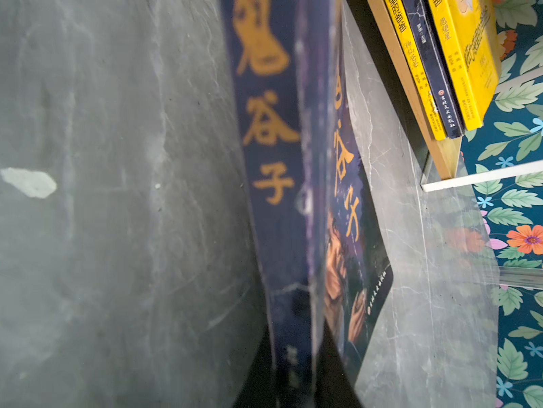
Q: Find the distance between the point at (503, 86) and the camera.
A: It's about 36.3 centimeters away.
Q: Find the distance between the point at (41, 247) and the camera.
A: It's about 8.7 centimeters away.
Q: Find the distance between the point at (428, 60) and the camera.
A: It's about 19.6 centimeters away.
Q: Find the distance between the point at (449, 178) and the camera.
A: It's about 25.7 centimeters away.
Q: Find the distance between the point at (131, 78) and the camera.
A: It's about 10.7 centimeters away.
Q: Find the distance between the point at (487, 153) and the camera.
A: It's about 43.4 centimeters away.
